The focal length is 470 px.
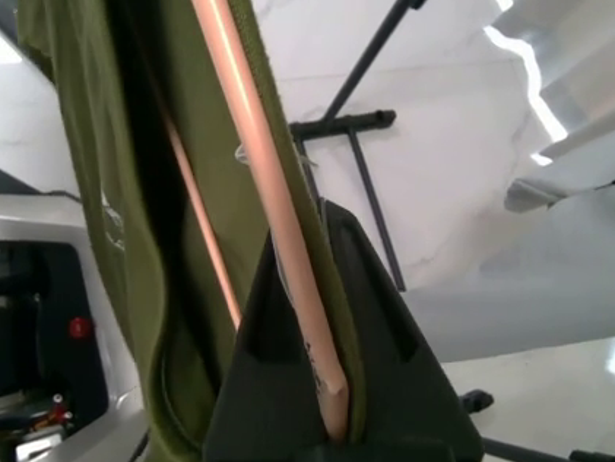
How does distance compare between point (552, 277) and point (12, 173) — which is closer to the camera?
point (552, 277)

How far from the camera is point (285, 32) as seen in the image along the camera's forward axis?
4.040 ft

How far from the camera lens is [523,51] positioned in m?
1.429

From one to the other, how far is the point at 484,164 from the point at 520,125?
0.195m

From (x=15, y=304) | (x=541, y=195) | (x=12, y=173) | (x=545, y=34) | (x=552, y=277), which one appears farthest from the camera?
(x=545, y=34)

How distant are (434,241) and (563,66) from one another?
620 mm

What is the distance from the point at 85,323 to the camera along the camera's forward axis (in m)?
0.697

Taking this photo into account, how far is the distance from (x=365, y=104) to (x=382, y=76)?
0.104m

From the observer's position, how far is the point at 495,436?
111.0cm

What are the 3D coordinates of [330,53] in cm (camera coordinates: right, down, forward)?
(6.1, -47.2, 125.6)

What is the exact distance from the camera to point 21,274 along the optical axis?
2.345 feet

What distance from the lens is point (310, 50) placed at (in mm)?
1240

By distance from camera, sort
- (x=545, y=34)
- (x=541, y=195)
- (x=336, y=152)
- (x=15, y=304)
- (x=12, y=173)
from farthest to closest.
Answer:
(x=545, y=34) > (x=336, y=152) > (x=12, y=173) > (x=15, y=304) > (x=541, y=195)

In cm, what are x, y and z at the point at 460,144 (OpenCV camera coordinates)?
(41.3, -23.6, 130.6)

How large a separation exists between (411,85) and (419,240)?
0.436 metres

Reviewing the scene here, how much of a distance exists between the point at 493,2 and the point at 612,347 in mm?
1057

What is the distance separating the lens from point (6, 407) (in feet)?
2.223

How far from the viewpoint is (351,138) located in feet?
3.938

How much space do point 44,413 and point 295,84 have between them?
0.912 meters

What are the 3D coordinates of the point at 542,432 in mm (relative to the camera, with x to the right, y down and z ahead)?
(553, 474, 1147)

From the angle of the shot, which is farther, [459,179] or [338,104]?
[459,179]

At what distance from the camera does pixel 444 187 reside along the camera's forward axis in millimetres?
1252

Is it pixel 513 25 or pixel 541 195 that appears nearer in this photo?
pixel 541 195
